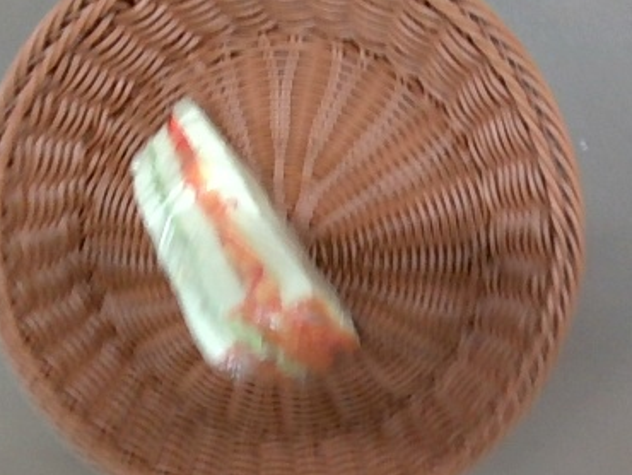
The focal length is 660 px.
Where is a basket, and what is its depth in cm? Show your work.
Location: (475, 140)
Edge pixels: (60, 5), (496, 441)
Span in pixels = √((496 - 60)² + (441 - 5)²) = 617 px
Physical span ≈ 28.8 cm
Depth = focal length · physical span / span in pixels = 660 · 28.8 / 617 = 30.8 cm
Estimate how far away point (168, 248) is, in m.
0.281
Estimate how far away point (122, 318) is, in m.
0.373
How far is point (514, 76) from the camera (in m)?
0.292
